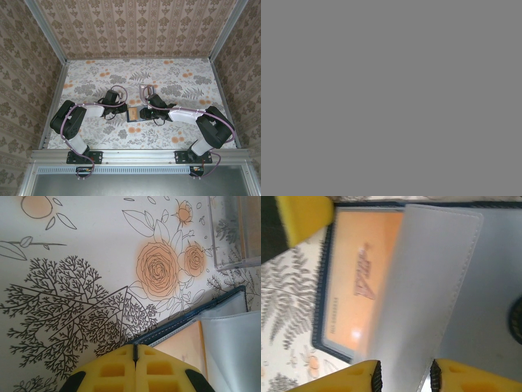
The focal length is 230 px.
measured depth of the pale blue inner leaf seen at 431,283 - 11.8 centimeters
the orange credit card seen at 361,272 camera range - 14.9 centimeters
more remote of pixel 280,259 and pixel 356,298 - pixel 280,259
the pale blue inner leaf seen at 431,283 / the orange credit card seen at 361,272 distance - 5.2 centimeters
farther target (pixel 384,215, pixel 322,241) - pixel 322,241
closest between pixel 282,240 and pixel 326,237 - pixel 282,240
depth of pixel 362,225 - 14.6 centimeters
